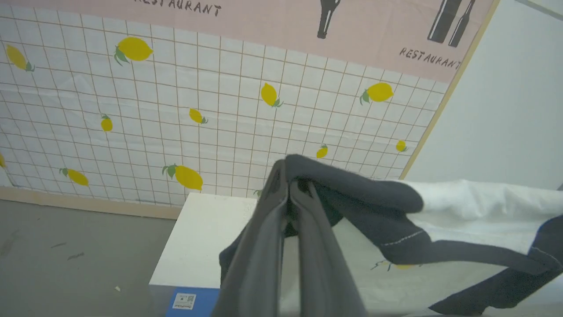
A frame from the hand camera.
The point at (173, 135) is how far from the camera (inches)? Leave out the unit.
23.2

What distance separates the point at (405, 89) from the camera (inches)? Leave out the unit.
22.0

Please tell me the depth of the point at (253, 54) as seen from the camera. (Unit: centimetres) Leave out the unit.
49.6

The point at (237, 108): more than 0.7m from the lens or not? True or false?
False

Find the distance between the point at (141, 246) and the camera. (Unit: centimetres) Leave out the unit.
66.9

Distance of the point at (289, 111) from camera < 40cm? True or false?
False

